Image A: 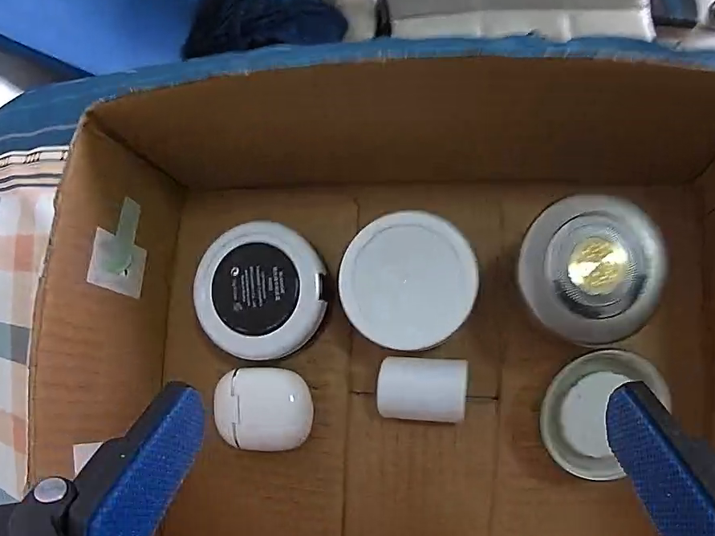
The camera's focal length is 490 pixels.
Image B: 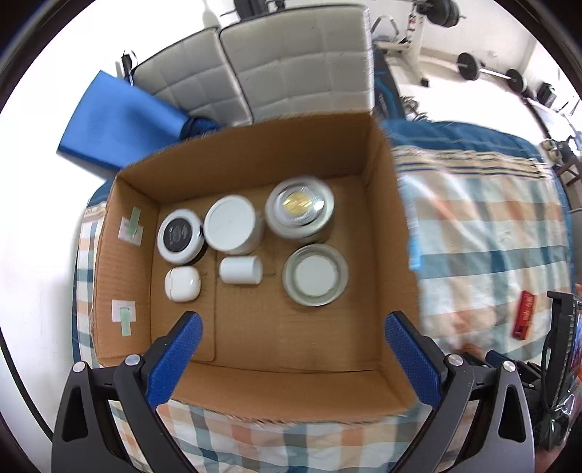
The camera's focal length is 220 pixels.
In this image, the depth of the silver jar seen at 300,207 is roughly 21.6 centimeters.
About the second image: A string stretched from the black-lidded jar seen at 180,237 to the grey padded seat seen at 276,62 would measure 53.8 centimeters.
